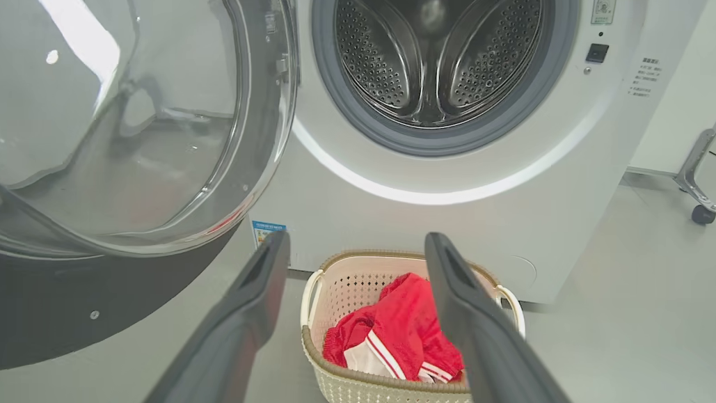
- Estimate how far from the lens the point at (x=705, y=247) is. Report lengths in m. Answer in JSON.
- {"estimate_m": 0.859}
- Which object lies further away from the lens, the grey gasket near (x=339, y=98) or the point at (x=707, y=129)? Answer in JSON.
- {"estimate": "point at (x=707, y=129)"}
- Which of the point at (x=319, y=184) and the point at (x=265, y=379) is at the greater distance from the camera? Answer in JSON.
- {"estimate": "point at (x=319, y=184)"}
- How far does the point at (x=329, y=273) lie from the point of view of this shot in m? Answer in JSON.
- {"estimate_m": 0.534}
